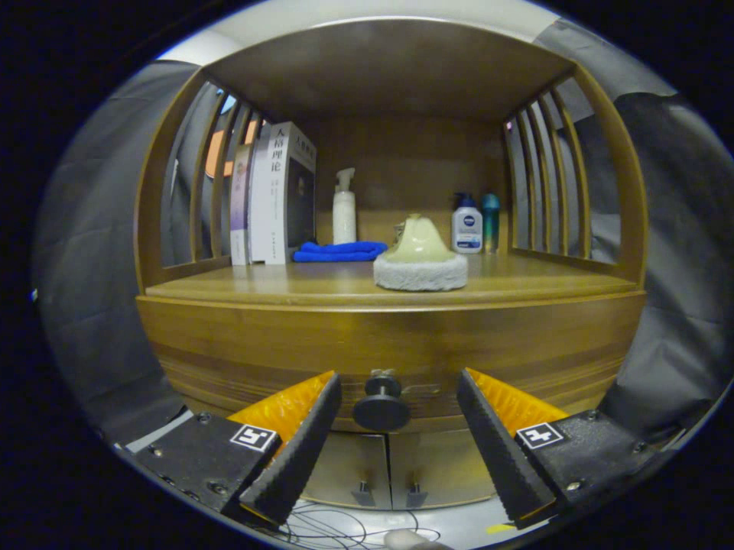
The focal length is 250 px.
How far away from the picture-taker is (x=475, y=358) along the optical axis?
6.13 inches

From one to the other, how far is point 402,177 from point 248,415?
1.649 ft

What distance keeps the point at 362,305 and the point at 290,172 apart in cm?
30.9

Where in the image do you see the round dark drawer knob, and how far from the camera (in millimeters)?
(381, 405), 127 millimeters

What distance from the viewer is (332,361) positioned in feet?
0.548

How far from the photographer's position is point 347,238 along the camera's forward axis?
1.499 ft

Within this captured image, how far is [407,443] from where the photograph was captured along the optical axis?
6.99 inches

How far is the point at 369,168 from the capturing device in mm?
470

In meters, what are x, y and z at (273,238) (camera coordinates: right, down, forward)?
(-0.145, -0.063, 0.355)

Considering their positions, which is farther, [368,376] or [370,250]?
[370,250]

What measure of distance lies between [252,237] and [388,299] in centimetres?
29.4

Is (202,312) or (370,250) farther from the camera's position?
(370,250)

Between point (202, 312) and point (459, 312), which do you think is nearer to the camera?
point (459, 312)

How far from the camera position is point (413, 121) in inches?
17.09

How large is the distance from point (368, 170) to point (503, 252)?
34.8 centimetres

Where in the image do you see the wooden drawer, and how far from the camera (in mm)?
[393,347], 161 mm

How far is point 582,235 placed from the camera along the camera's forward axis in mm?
226

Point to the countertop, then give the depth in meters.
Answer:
[332,286], 0.199 meters

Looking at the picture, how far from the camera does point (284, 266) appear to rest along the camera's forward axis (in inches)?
13.07

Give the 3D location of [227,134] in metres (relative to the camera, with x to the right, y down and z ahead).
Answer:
(-0.248, -0.269, 0.292)
